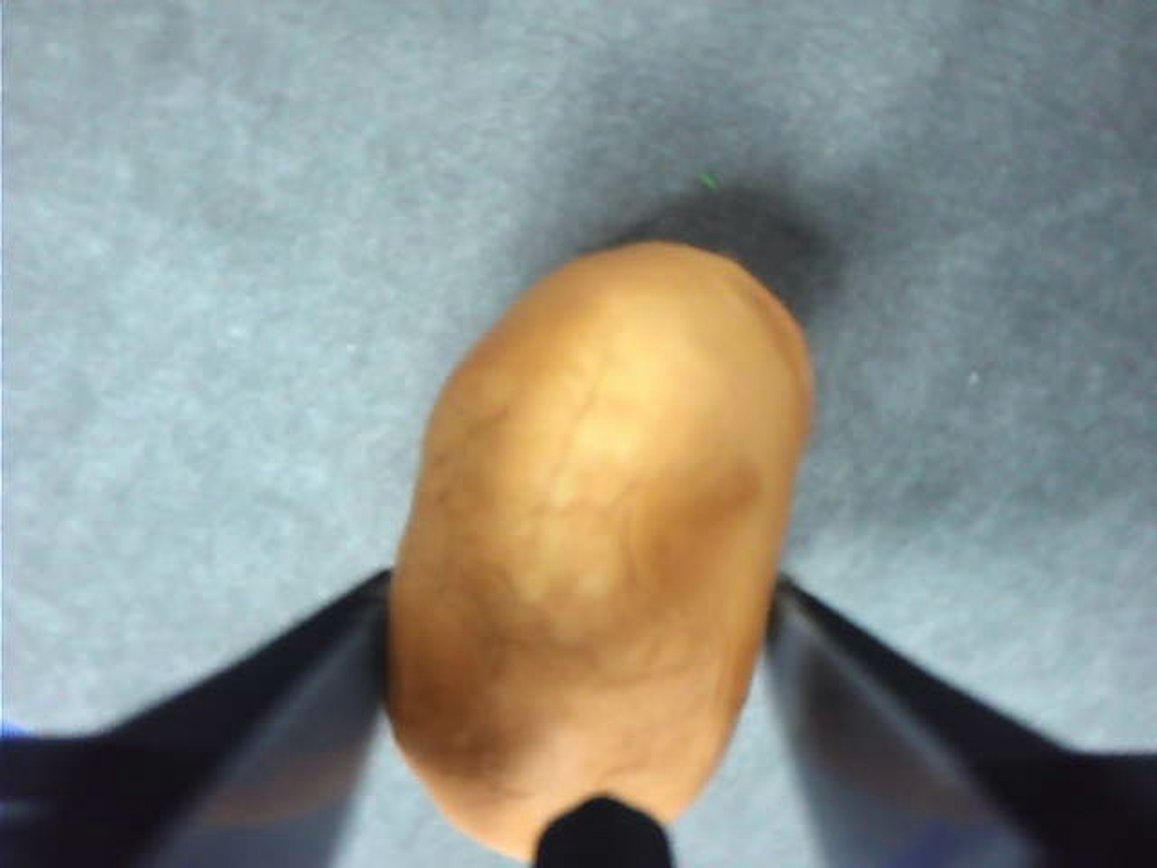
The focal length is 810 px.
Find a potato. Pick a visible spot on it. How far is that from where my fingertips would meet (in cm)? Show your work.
Where the fingertips would meet: at (592, 588), depth ~ 13.4 cm
Potato: at (611, 447), depth ~ 9.3 cm
Forward = object depth - fingertip depth = 9.3 - 13.4 = -4.1 cm
Right of the fingertips ~ 0.2 cm
Down from the fingertips ~ -2.4 cm
Total distance = sqrt(forward**2 + right**2 + down**2) = sqrt((-4.1)**2 + 0.2**2 + (-2.4)**2) = 4.8 cm
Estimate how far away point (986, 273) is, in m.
0.135
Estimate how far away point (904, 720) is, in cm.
8.8
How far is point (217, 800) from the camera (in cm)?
7.6
